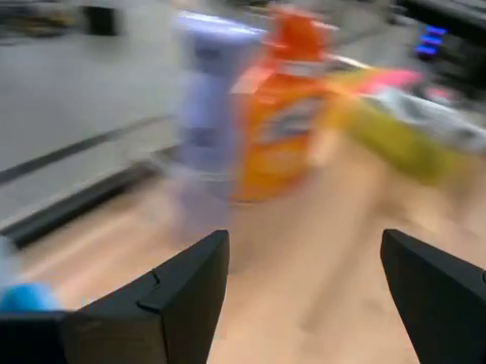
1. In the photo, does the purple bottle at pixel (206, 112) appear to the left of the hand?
Yep
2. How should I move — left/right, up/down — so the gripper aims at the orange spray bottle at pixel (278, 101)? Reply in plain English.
Correction is 1.1 cm to the left and 2.4 cm up.
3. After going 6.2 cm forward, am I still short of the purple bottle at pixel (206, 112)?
Yep
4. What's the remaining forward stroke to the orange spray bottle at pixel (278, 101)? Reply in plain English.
21.3 cm more.
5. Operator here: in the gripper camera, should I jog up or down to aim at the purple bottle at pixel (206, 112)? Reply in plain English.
Up, as the camera sees it.
